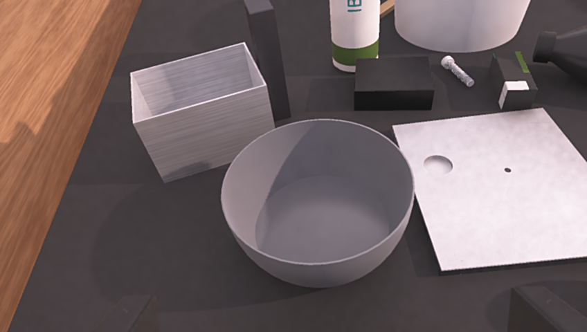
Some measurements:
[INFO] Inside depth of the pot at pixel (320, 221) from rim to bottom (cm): 5.2 centimeters
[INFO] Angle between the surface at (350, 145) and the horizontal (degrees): 80 deg
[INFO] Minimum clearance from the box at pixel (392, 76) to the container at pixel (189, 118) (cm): 8.9 centimeters
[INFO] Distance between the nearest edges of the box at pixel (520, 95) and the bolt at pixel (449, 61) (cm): 2.0 centimeters
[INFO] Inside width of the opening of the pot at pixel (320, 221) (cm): 13.1 centimeters
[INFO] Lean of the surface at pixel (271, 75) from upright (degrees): 0 deg
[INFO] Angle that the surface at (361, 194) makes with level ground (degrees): 0 deg
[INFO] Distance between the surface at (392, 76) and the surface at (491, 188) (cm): 15.3 centimeters
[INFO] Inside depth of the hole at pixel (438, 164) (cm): 0.4 centimeters
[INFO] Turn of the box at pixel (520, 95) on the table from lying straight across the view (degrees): 81 deg
